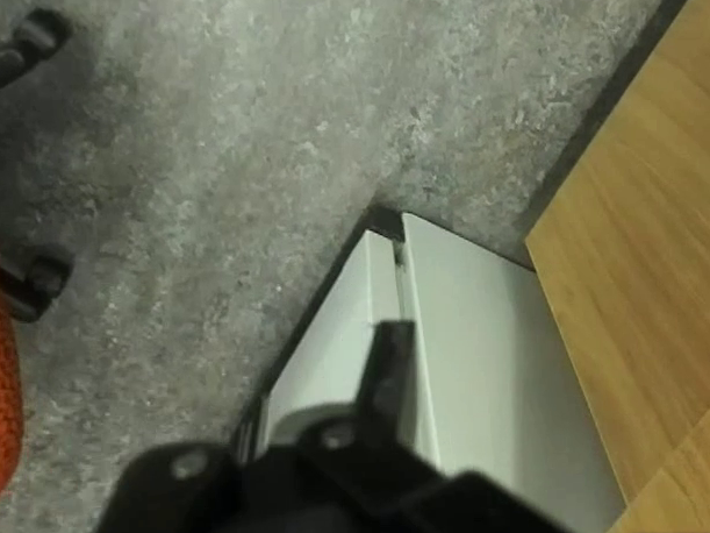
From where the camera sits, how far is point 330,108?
1128mm

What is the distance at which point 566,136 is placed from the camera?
1135 millimetres

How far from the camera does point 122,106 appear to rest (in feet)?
3.723

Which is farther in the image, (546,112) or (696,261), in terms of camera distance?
(546,112)

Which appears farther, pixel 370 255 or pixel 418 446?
pixel 370 255

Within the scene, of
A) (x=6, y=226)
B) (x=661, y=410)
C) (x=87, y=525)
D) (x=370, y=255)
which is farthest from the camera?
(x=87, y=525)

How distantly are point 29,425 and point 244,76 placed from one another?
63.7 cm

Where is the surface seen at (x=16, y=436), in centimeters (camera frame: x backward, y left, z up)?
(-81.7, 29.7, -15.1)

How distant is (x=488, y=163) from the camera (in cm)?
115.5

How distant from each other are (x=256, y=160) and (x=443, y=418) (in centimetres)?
52.1

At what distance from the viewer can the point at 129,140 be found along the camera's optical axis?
115.4cm

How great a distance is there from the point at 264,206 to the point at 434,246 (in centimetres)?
24.4

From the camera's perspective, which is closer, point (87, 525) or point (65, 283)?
point (65, 283)

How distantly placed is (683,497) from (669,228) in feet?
1.116

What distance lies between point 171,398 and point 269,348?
17.2 centimetres

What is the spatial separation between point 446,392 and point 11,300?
641 millimetres

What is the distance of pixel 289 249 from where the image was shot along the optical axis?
1.221m

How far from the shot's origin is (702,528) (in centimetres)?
47.8

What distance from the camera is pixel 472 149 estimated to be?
114.7 centimetres

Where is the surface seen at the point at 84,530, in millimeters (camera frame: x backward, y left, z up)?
(-1450, 424, -418)

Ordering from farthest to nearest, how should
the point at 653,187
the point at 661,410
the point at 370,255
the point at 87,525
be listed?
the point at 87,525 → the point at 370,255 → the point at 653,187 → the point at 661,410

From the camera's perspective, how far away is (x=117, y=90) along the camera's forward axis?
1.124m

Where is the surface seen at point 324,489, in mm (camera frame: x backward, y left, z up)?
(-110, 4, -28)
